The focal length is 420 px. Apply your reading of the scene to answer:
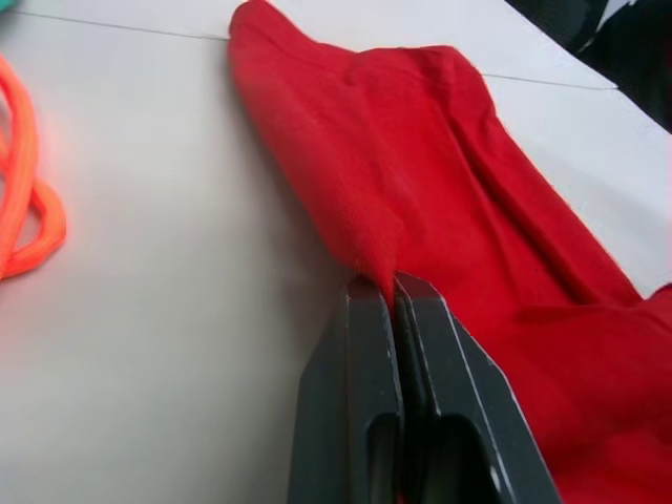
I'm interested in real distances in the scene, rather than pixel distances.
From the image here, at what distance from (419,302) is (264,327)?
0.151 feet

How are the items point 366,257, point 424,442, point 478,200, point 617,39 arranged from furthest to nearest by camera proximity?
point 617,39 → point 478,200 → point 366,257 → point 424,442

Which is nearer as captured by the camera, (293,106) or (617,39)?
(293,106)

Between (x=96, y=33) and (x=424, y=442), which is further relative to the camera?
(x=96, y=33)

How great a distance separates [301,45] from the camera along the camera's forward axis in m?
0.19

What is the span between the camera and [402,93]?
0.19m

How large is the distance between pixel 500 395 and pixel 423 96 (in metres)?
0.17

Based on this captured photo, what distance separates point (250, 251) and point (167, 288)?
1.00 inches

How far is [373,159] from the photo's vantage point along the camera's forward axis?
14.2 centimetres

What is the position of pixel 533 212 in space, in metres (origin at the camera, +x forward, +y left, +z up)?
(0.170, -0.082, 0.016)

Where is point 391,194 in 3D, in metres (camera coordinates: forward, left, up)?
(0.132, -0.018, 0.018)

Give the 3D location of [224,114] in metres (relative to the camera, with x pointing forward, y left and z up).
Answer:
(0.164, 0.045, 0.055)

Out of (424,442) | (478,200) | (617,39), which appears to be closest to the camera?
(424,442)

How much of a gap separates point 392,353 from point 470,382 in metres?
0.01

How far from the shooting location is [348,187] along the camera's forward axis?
10.2 centimetres

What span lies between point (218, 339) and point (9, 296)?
0.148ft

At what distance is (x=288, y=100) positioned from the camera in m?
0.14

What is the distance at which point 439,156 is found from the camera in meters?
0.18

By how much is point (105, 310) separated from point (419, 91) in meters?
0.17

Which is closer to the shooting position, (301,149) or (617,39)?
(301,149)

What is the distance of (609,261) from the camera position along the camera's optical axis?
0.544 ft

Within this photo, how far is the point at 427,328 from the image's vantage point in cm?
6.7

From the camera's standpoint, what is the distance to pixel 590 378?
9.3 centimetres
